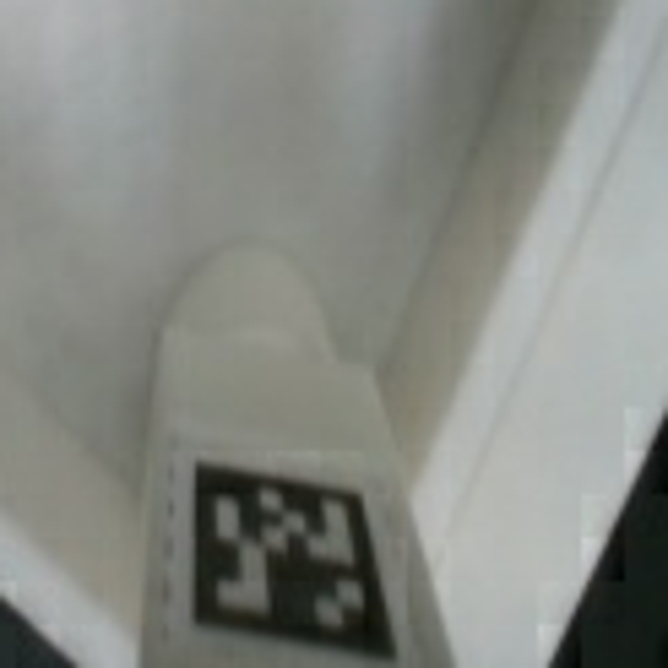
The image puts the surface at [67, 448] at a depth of 15 cm.
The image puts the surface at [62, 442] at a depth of 15 cm.
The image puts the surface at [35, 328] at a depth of 15 cm.
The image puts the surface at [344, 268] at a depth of 15 cm.
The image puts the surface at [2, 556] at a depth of 13 cm.
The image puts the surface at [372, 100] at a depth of 15 cm.
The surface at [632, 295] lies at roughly 13 cm from the camera.
